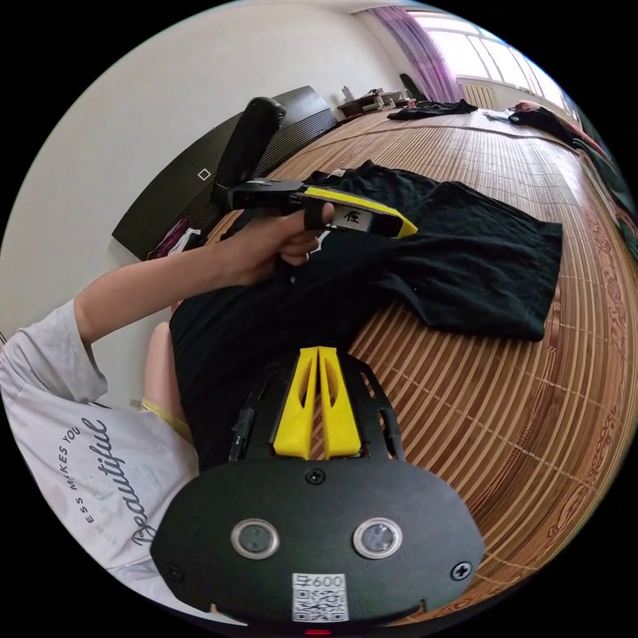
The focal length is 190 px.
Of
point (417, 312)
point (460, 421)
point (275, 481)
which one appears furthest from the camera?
point (417, 312)

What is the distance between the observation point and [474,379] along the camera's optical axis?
0.134 m

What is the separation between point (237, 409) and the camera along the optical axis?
259 mm

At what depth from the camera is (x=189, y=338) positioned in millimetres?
451

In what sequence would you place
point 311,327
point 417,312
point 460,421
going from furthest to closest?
point 311,327, point 417,312, point 460,421

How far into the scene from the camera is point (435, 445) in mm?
128

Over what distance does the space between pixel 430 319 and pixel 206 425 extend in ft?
1.273

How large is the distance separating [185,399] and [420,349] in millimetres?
466

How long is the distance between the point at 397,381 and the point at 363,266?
0.159 meters

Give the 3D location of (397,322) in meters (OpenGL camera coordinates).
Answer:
(0.087, 0.007, -0.198)

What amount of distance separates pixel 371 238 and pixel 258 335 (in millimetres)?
239

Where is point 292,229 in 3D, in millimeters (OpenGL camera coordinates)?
(-25, 94, -162)

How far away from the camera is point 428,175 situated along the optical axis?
0.269m

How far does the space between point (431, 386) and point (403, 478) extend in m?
0.139

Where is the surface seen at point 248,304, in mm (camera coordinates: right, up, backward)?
(-141, 49, -356)

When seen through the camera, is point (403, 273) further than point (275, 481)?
Yes

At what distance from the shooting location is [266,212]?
0.169 m

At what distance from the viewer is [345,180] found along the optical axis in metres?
0.387

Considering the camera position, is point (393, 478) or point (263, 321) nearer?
point (393, 478)

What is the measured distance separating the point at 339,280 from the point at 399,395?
0.559ft

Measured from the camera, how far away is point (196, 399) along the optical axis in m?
0.324

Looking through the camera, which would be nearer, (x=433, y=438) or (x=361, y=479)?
(x=361, y=479)

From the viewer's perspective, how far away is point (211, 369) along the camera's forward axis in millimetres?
335
